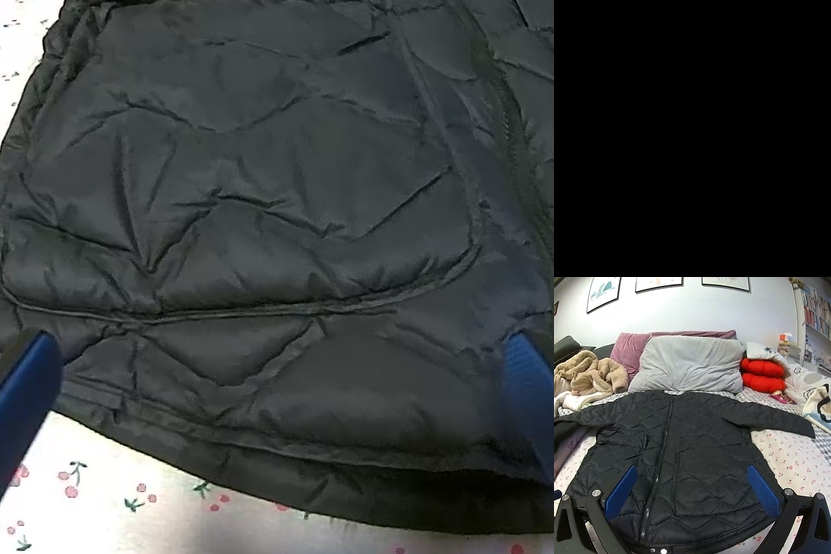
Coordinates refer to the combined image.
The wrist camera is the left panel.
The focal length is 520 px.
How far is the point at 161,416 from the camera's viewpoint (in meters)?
0.186

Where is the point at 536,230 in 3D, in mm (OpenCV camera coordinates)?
(114, -17, 211)

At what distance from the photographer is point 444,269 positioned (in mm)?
197

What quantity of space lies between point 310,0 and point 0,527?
0.322 m

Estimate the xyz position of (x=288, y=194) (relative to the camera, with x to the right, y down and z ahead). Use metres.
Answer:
(0.005, -0.033, 0.208)

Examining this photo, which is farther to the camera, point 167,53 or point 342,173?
point 167,53

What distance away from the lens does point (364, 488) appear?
183 millimetres

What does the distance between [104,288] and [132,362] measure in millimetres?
31

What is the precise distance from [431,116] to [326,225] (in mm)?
85

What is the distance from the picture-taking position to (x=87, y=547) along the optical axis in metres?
0.177

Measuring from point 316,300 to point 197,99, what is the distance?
0.364 feet

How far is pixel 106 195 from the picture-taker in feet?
0.690

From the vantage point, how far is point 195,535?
0.593 feet

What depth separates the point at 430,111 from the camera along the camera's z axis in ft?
0.777

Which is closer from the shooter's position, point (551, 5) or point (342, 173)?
point (342, 173)

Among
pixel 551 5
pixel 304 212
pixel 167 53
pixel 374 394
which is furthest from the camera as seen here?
pixel 551 5

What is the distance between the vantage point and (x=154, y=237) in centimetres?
20.2

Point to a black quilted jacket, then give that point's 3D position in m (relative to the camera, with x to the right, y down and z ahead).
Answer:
(351, 95), at (0.036, -0.085, 0.237)
